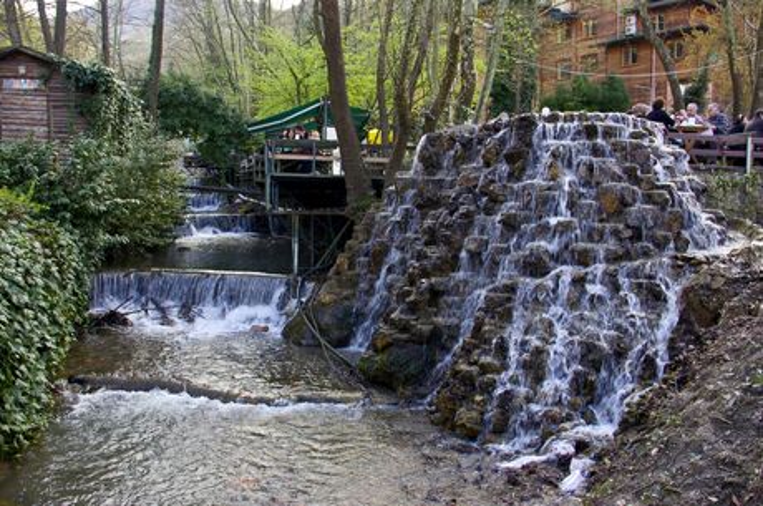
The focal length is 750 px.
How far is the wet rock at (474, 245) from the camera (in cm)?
1097.7
